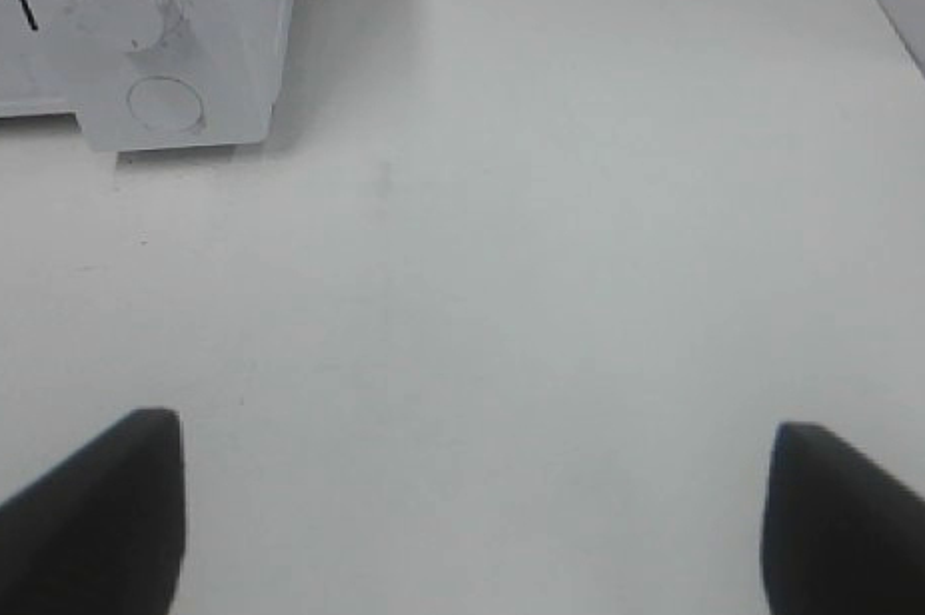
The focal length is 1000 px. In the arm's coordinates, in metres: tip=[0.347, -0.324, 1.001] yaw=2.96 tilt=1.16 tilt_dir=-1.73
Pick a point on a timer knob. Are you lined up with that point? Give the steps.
Timer knob: at (126, 6)
Where the gripper would land if lowered vertically: below the picture
Offset right in the picture ≈ -0.153 m
Offset up in the picture ≈ 0.314 m
Picture right, in the arm's axes = (cos(yaw), sin(yaw)) = (cos(2.96), sin(2.96)) = (-0.984, 0.181)
Picture up, in the arm's axes = (-sin(yaw), cos(yaw)) = (-0.181, -0.984)
Move = offset right × picture right + offset up × picture up = -0.153 × (-0.984, 0.181) + 0.314 × (-0.181, -0.984) = (0.094, -0.337) m
Goal = tip + move = (0.347, -0.324) + (0.094, -0.337) = (0.441, -0.661) m
Length of the move = √(0.094² + (-0.337)²) = 0.350 m
Lined up (within 0.02 m)? 0.350 ≥ 0.02, so no
